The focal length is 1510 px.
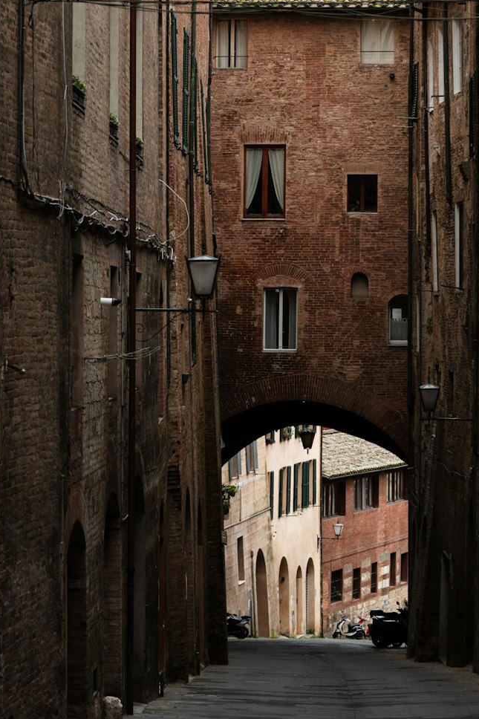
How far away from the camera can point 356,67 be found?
3247cm

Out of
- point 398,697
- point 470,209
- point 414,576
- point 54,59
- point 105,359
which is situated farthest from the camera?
point 414,576

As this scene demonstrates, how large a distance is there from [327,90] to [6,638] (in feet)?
74.9

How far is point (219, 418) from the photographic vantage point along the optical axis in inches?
1203

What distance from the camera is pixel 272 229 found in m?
32.5

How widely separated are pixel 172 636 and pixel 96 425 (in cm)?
765

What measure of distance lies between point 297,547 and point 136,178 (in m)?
33.3

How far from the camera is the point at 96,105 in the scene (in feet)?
50.3

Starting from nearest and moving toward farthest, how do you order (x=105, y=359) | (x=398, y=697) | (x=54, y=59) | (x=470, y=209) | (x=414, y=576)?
(x=54, y=59), (x=105, y=359), (x=398, y=697), (x=470, y=209), (x=414, y=576)

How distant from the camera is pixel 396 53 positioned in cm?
3237

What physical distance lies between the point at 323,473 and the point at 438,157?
2595 centimetres

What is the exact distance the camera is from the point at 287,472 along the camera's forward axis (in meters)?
48.6

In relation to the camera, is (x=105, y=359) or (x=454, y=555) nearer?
(x=105, y=359)

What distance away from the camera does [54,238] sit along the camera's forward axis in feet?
43.1

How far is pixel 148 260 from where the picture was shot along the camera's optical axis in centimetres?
2015

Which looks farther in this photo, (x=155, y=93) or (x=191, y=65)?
(x=191, y=65)

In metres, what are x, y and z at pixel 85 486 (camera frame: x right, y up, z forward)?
(-1.51, -1.24, 14.87)

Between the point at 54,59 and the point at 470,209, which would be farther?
the point at 470,209

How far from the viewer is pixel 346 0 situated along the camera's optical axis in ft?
106

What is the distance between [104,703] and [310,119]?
1933cm

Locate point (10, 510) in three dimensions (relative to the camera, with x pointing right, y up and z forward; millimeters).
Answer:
(-1750, -1157, 11631)

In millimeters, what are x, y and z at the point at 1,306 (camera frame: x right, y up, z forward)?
(-1780, 397, 11329)

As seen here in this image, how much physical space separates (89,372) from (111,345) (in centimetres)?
190
